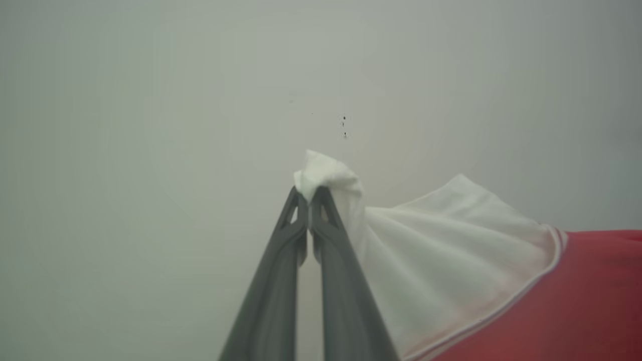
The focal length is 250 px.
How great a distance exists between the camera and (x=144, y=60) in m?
0.420

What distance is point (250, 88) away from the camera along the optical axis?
48.9cm

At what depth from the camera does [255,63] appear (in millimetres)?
488

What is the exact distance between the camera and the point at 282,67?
496 mm

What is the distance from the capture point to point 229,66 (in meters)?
0.480

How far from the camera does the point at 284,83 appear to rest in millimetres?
500

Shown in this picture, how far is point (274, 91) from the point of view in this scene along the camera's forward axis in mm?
497

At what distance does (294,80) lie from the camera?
504 mm

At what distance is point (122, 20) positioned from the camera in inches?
16.05
